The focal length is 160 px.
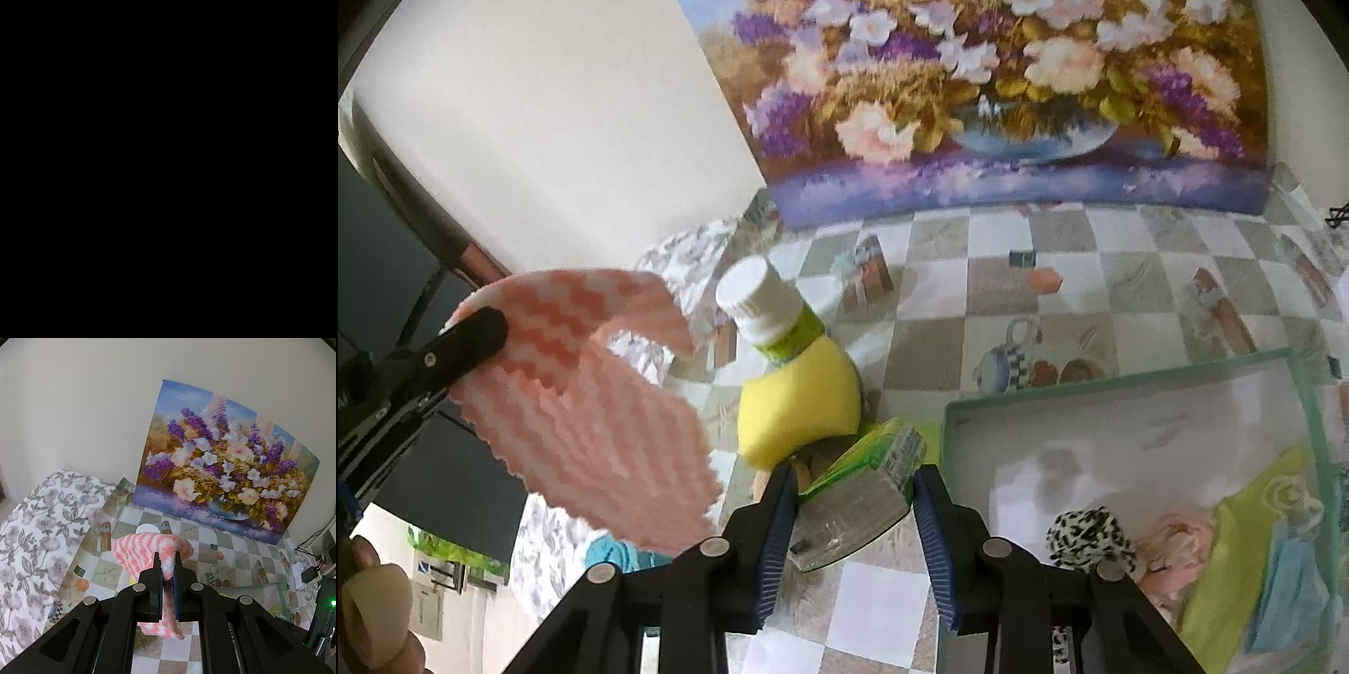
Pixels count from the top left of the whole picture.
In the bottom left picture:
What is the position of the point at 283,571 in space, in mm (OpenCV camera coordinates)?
(436, 234, 440)

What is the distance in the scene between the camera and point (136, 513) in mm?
487

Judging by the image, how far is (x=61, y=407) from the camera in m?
0.417

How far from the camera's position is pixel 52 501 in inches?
16.68

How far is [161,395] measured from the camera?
1.167 ft

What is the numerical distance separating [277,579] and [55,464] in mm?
995

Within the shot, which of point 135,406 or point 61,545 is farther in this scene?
point 135,406

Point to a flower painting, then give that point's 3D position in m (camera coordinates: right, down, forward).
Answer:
[222,462], at (0.156, -0.127, 0.427)

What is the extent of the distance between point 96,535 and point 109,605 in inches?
13.95

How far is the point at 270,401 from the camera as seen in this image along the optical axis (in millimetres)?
329

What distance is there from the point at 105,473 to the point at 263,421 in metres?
0.570

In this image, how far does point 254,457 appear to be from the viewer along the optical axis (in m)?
0.407

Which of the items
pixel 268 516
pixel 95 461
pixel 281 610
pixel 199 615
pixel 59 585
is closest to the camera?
pixel 199 615

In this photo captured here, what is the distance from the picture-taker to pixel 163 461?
1.455ft

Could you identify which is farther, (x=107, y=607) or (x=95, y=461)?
(x=95, y=461)

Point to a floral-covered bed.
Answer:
[23,544]

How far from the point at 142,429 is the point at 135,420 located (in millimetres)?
40

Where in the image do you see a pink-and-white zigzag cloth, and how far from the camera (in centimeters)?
[144, 550], 11.9 centimeters

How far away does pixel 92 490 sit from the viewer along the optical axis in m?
0.511

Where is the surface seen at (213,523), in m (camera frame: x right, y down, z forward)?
(0.153, 0.060, 0.520)
